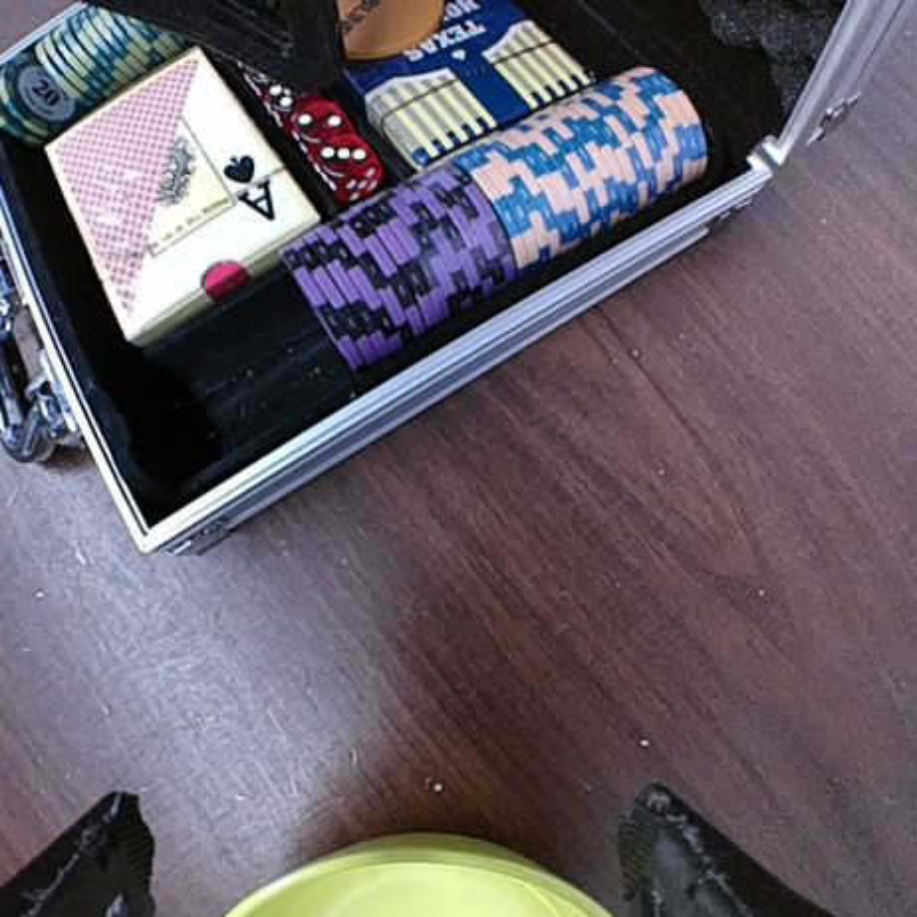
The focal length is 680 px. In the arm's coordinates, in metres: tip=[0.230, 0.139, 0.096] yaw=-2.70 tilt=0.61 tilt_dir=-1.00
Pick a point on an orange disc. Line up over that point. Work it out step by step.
Orange disc: at (380, 28)
Going straight down, the gripper lands at: (415, 728)
Error right in the picture ≈ -0.002 m
Error up in the picture ≈ 0.210 m
Picture right, in the arm's axes = (cos(yaw), sin(yaw)) = (cos(-2.70), sin(-2.70)) = (-0.904, -0.427)
Picture up, in the arm's axes = (-sin(yaw), cos(yaw)) = (0.427, -0.904)
Move = error right × picture right + error up × picture up = -0.002 × (-0.904, -0.427) + 0.210 × (0.427, -0.904) = (0.091, -0.189) m
Goal = tip + move = (0.230, 0.139) + (0.091, -0.189) = (0.321, -0.050) m
Length of the move = √(0.091² + (-0.189)²) = 0.210 m
Lined up before moving (within 0.02 m)? 0.210 ≥ 0.02, so no
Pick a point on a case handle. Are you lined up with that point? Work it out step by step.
Case handle: at (32, 421)
Going straight down, the gripper lands at: (415, 728)
Error right in the picture ≈ -0.110 m
Error up in the picture ≈ 0.087 m
Picture right, in the arm's axes = (cos(yaw), sin(yaw)) = (cos(-2.70), sin(-2.70)) = (-0.904, -0.427)
Picture up, in the arm's axes = (-sin(yaw), cos(yaw)) = (0.427, -0.904)
Move = error right × picture right + error up × picture up = -0.110 × (-0.904, -0.427) + 0.087 × (0.427, -0.904) = (0.137, -0.032) m
Goal = tip + move = (0.230, 0.139) + (0.137, -0.032) = (0.367, 0.107) m
Length of the move = √(0.137² + (-0.032)²) = 0.141 m
Lined up (within 0.02 m)? 0.141 ≥ 0.02, so no
